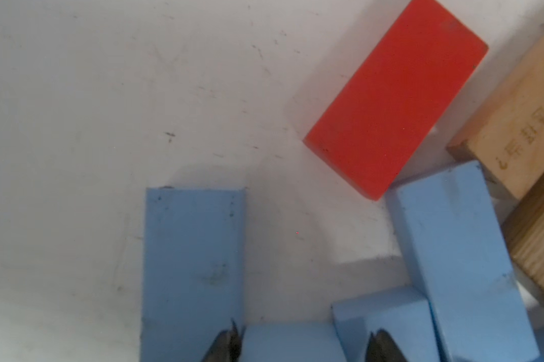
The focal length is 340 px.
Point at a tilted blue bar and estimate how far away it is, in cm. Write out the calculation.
Location: (463, 272)
Endpoints: (417, 288), (510, 258)
Span in the image = √((510 − 417)² + (288 − 258)²) = 98 px
True span ≈ 3.1 cm
Depth = focal length × true span / span in the image = 340 × 3.1 / 98 = 10.8 cm
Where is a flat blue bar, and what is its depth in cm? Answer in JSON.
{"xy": [190, 277], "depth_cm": 10.2}
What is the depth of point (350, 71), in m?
0.122
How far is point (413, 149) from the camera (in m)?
0.108
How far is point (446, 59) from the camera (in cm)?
11.0
